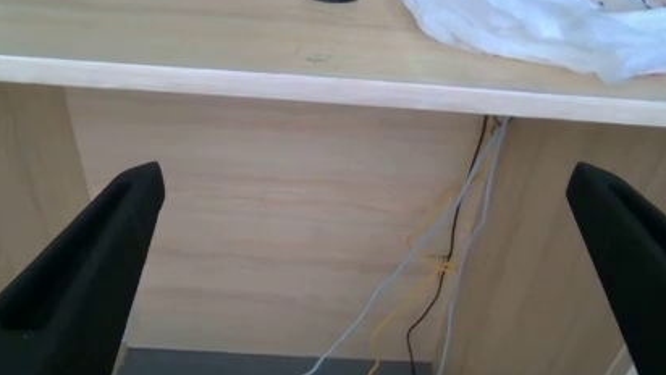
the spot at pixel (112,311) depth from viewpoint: 10 cm.
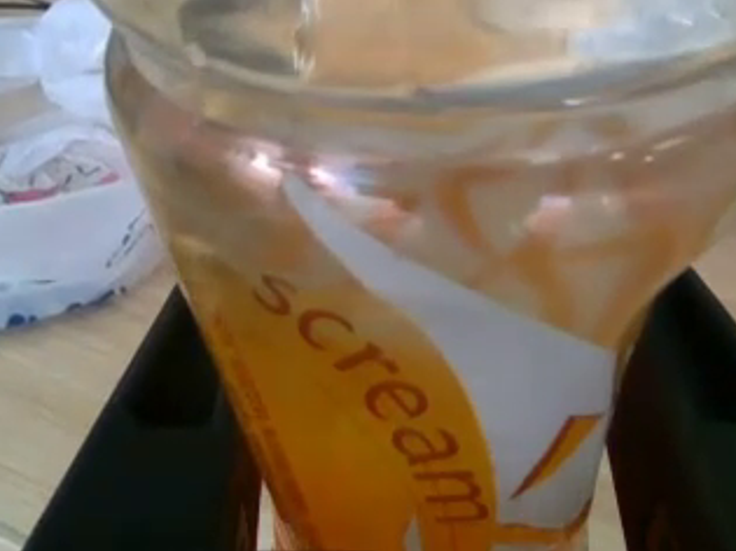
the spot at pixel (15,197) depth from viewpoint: 51 cm.
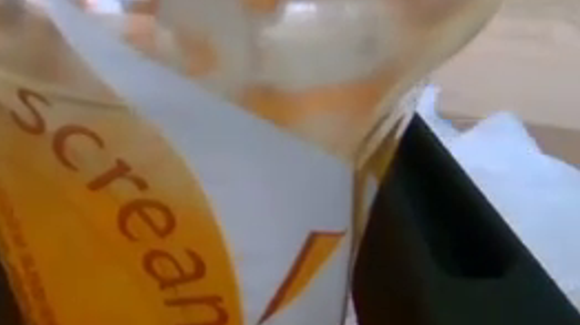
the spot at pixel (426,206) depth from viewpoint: 10 cm.
